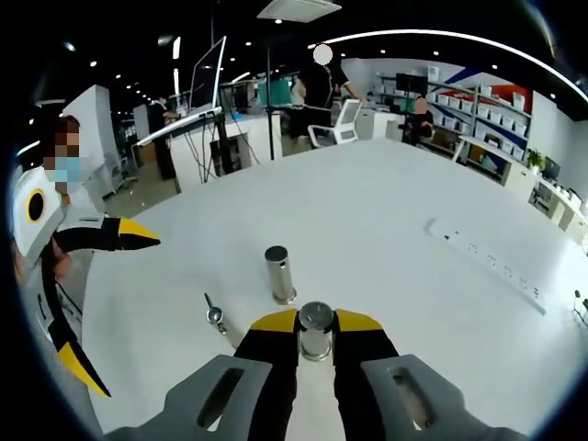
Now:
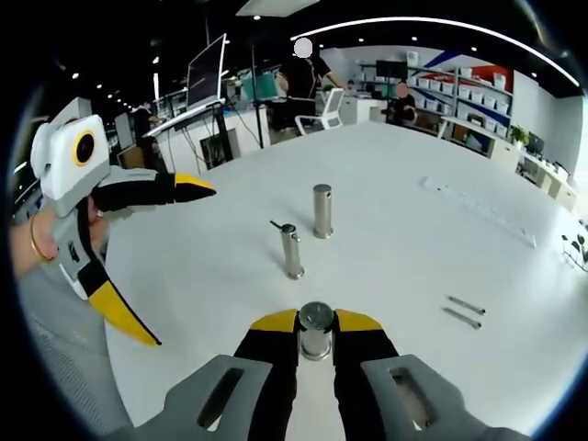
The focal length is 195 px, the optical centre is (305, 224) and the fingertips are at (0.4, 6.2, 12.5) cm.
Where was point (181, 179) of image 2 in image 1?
[125, 229]
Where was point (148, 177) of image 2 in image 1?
[96, 224]
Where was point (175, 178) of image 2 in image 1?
[120, 227]
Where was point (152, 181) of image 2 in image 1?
[98, 228]
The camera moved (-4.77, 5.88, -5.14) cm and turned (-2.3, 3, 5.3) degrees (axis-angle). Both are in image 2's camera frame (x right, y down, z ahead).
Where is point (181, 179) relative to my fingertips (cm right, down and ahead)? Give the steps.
Same point in image 1: (125, 229)
Lens distortion: too large to triangulate
Depth by eye ≈ 16.1 cm
Right of the camera ≈ -12.3 cm
Down from the camera ≈ -4.4 cm
Offset = (right, down, depth) − fingertips = (-12.3, -4.4, 16.1) − (0.4, 6.2, 12.5) = (-12.7, -10.6, 3.6) cm
Between the fingers? no
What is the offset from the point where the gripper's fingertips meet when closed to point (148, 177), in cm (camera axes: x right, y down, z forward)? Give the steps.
Same point in image 1: (96, 224)
Lens distortion: too large to triangulate
Depth by eye ≈ 14.0 cm
Right of the camera ≈ -15.4 cm
Down from the camera ≈ -4.5 cm
Offset = (right, down, depth) − fingertips = (-15.4, -4.5, 14.0) − (0.4, 6.2, 12.5) = (-15.8, -10.7, 1.5) cm
Between the fingers? no
